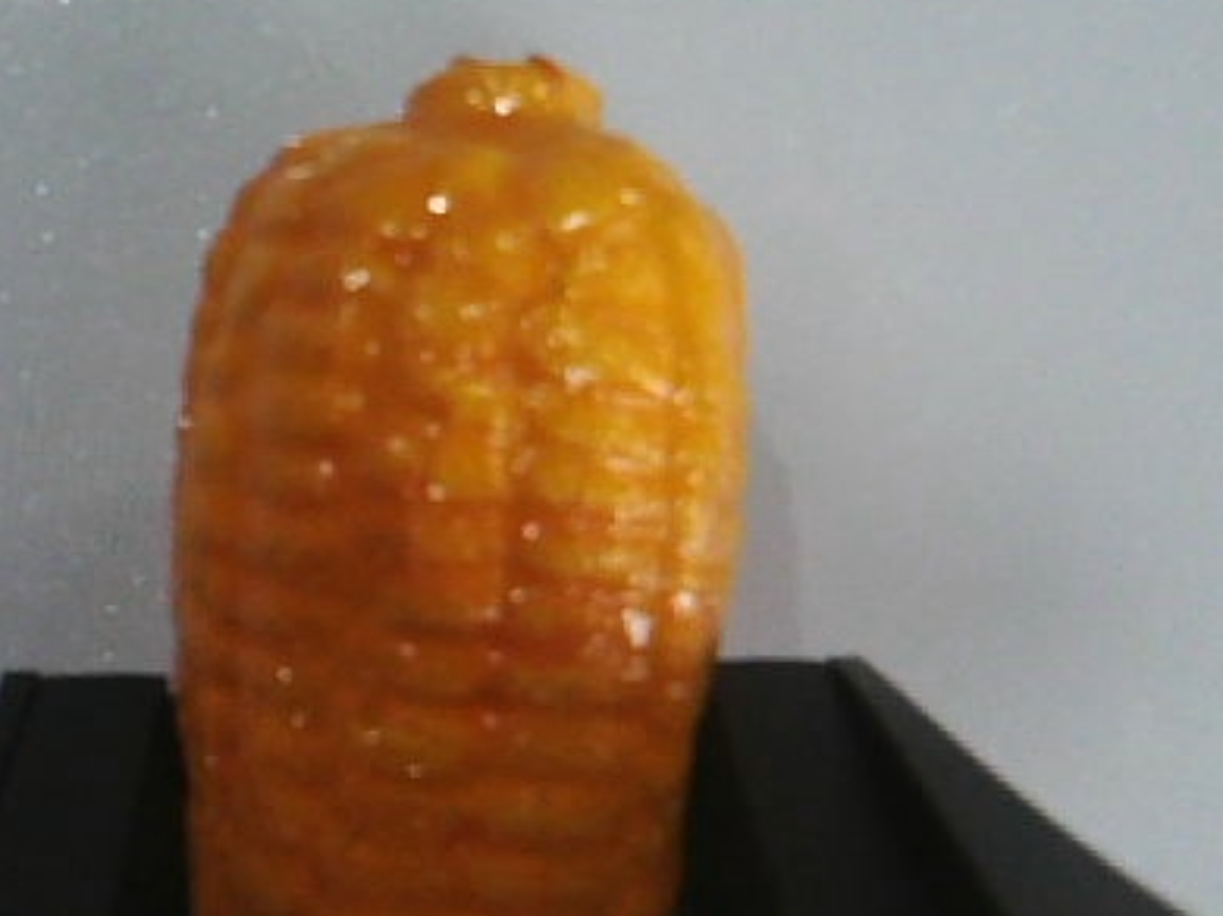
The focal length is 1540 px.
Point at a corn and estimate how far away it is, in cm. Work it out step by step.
Location: (465, 428)
Opposite edges: (177, 608), (722, 608)
Size in pixels = 722 - 177 = 545 px
True size: about 3.7 cm
Depth = focal length * true size / size in pixels = 1540 * 3.7 / 545 = 10.5 cm
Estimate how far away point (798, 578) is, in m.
0.147
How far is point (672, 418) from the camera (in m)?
0.101
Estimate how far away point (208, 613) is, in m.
0.104
